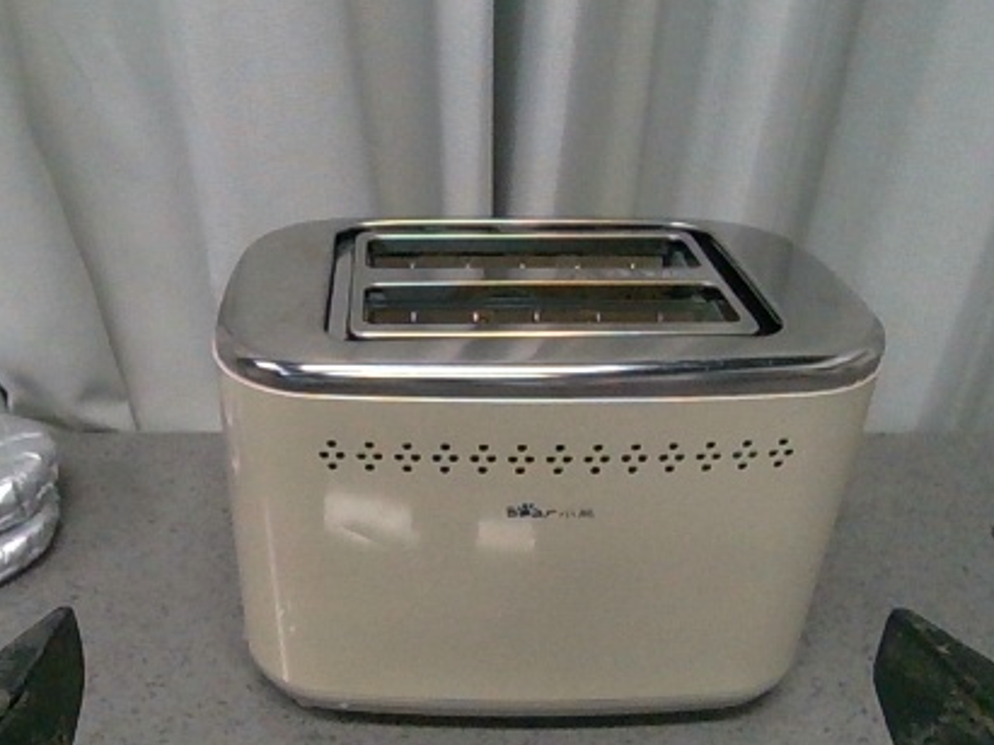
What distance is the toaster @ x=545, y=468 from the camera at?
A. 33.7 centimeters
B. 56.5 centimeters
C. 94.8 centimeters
A

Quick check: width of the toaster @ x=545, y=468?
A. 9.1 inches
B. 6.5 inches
A

